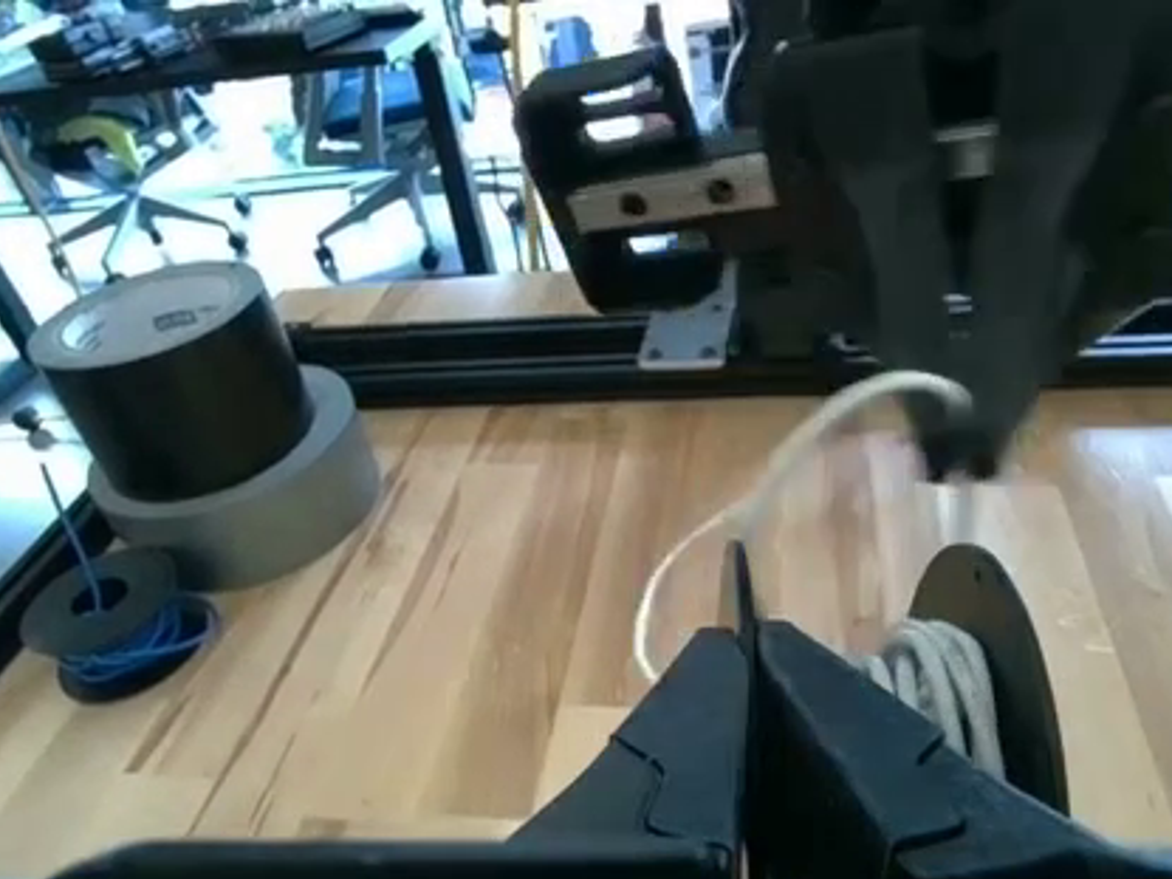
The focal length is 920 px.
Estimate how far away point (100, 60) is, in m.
1.71
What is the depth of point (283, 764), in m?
0.36
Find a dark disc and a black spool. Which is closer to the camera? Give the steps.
Dark disc: at (967, 594), depth: about 14.9 cm
Black spool: at (165, 354), depth: about 38.9 cm
Comparison: 14.9 < 38.9
Closer: dark disc
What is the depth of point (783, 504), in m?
0.46
